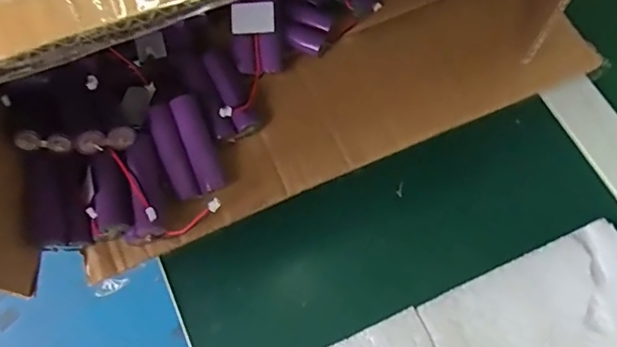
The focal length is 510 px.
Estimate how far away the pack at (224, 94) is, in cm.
35.4
